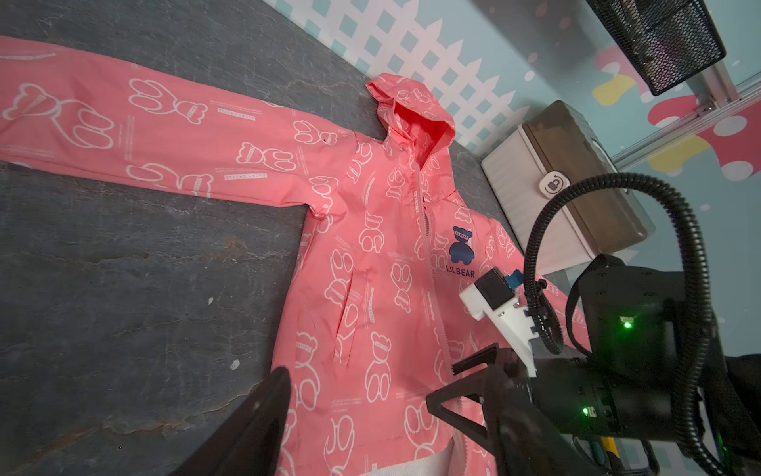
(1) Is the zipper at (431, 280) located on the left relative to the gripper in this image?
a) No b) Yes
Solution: a)
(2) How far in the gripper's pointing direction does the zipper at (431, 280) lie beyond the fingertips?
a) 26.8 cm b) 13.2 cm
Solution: a)
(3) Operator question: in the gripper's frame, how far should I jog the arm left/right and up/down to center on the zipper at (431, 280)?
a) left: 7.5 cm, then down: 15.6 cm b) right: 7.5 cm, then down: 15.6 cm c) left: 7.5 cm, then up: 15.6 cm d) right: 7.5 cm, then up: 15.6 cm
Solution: b)
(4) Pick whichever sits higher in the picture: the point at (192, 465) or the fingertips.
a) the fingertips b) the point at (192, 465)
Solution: a)
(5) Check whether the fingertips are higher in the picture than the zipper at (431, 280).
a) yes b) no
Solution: b)
